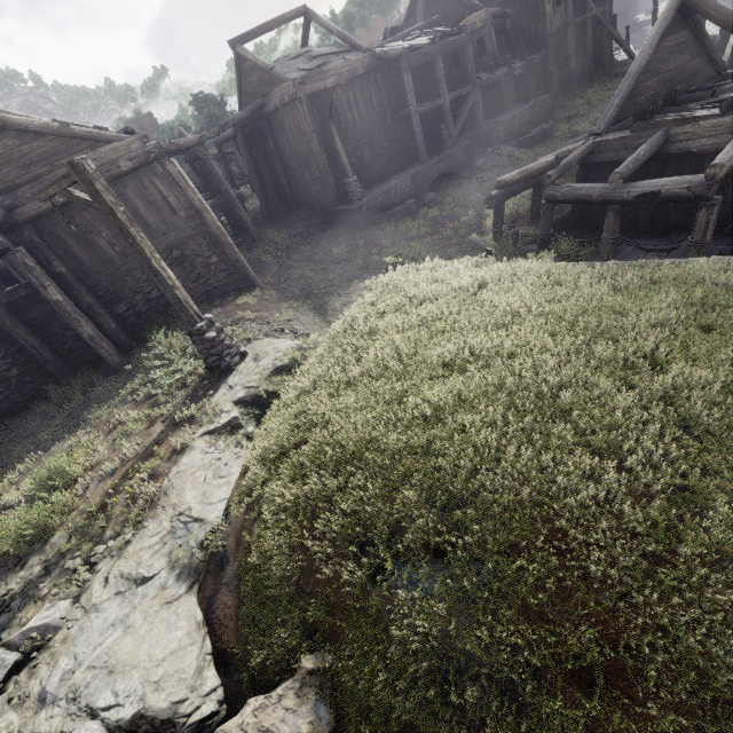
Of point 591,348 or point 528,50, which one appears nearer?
point 591,348

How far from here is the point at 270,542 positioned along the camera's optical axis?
4.41m

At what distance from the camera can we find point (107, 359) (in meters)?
11.2

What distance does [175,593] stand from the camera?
499 cm

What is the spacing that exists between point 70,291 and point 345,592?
13.1 meters

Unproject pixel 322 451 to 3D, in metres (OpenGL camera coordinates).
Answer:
(-0.59, -1.15, -4.93)

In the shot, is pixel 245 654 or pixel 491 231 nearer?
pixel 245 654

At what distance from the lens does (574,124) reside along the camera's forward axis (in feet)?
75.0

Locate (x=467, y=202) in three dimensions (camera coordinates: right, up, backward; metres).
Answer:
(5.26, 8.53, -19.02)

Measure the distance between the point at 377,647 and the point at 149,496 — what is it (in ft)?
15.7

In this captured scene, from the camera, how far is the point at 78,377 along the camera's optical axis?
11602mm

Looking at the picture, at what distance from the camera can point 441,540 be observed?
3670 millimetres

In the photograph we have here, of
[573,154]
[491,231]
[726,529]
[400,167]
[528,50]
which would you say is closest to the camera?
[726,529]

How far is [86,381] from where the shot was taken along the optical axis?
11.8 metres

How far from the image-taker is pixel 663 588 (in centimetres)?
285

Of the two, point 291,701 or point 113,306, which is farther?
point 113,306

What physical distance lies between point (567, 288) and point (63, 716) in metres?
8.09

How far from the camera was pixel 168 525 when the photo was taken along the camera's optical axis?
5688 millimetres

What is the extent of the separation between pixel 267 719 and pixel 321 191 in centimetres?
2229

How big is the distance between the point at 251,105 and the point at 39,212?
1500 centimetres

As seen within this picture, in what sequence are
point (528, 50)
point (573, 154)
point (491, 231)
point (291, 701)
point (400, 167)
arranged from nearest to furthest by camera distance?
point (291, 701)
point (573, 154)
point (491, 231)
point (400, 167)
point (528, 50)

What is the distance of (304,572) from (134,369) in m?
9.70

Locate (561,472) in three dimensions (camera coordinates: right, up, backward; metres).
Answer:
(1.91, -1.03, -3.58)
